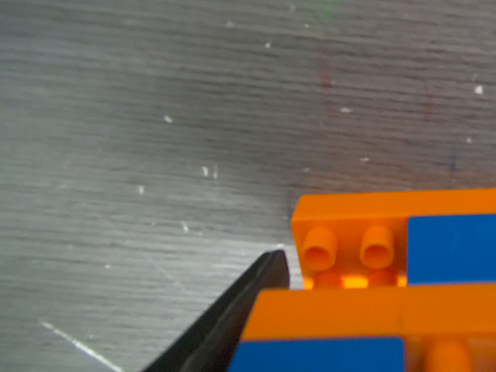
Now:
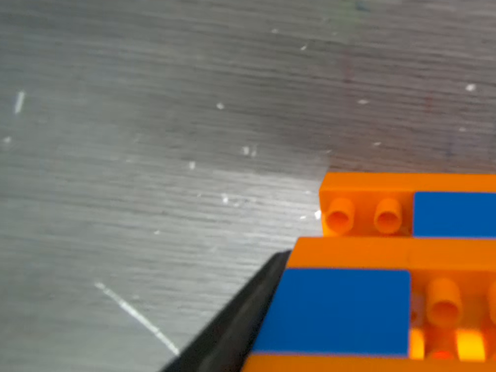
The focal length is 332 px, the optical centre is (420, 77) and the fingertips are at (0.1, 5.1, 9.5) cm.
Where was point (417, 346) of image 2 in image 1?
out of view
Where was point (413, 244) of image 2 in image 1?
[406, 297]
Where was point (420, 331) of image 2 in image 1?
out of view
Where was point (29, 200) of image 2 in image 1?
out of view
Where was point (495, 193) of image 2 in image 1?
out of view
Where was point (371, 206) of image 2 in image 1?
[356, 237]
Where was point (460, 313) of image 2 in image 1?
out of view
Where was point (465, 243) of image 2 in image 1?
[473, 290]
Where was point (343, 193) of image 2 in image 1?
[321, 222]
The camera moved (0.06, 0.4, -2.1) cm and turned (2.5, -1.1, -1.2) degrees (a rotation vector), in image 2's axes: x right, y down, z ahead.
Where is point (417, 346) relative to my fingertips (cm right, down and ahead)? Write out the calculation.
Match in image 1: out of view, so can't triangulate
Estimated depth ≈ 8.2 cm
Right of the camera ≈ -0.1 cm
Down from the camera ≈ 6.2 cm
From the fingertips = (right, down, depth) - fingertips = (-0.1, 6.2, 8.2) - (0.1, 5.1, 9.5) = (-0.2, 1.1, -1.3) cm
Between the fingers? yes
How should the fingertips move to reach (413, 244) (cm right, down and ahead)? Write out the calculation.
Match in image 1: (406, 297)
Lens distortion: small
With the camera's turn undone = (406, 297) rotated by (-2.5, 1.1, 1.2) degrees = (407, 318)
Shift in y = 318 - 244 = 74 px
Pixels from centre = 318 - 77 = 241 px
Depth = (focal length × move down - pixels from centre × move ahead) / shift = (332 × 0.4 - 241 × (-2.1)) / 74 = (132.8 - (-506.1)) / 74 = 638.9 / 74 = 8.6 cm
Right of the camera ≈ -0.2 cm
Down from the camera ≈ 4.1 cm
From the fingertips = (right, down, depth) - fingertips = (-0.2, 4.1, 8.6) - (0.1, 5.1, 9.5) = (-0.3, -1.0, -0.9) cm
Between the fingers? maybe
